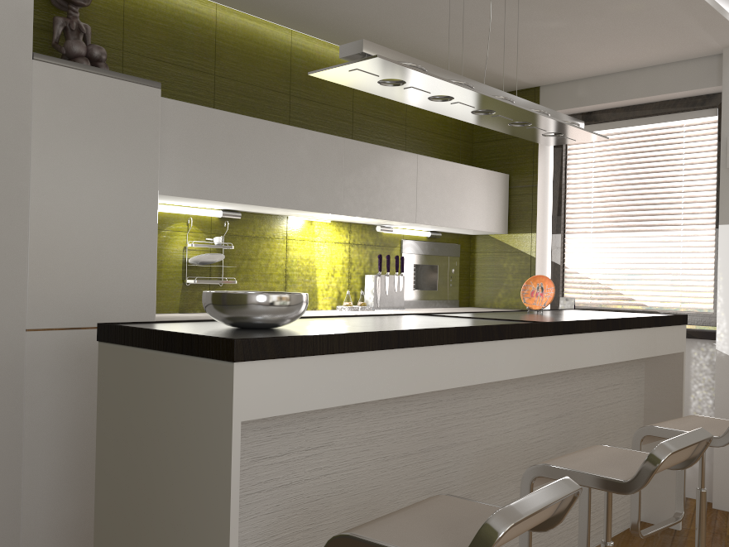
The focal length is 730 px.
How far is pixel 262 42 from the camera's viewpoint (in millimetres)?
4076

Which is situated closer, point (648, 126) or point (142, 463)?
point (142, 463)

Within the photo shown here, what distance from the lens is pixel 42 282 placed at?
273 centimetres

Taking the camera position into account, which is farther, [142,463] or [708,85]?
[708,85]

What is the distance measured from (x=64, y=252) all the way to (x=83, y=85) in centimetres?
65

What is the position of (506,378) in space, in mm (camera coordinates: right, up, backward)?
(502, -370, -2584)

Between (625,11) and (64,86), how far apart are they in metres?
2.70

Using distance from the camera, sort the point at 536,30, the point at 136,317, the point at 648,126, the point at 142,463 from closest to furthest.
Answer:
1. the point at 142,463
2. the point at 136,317
3. the point at 536,30
4. the point at 648,126

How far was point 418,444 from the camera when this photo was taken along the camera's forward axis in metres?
2.55

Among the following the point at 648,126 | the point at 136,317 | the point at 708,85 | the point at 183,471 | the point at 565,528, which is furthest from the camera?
the point at 648,126

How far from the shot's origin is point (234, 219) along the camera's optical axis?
13.0 feet

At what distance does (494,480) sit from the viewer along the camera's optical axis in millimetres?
2907

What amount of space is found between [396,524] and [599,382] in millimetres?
2238

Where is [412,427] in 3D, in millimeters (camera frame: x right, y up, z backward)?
(165, -530, -2526)

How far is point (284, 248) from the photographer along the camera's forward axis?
4.21 metres

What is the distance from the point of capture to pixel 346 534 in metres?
1.55

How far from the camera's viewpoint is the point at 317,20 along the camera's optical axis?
3.96 m

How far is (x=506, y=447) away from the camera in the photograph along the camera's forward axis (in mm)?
2971

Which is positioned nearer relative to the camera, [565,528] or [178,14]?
[565,528]

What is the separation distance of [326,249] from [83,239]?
182 centimetres

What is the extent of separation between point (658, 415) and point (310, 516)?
247cm

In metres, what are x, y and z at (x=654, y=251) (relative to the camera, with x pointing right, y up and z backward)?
(1.90, 0.14, -4.80)

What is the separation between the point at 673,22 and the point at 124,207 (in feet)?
9.64
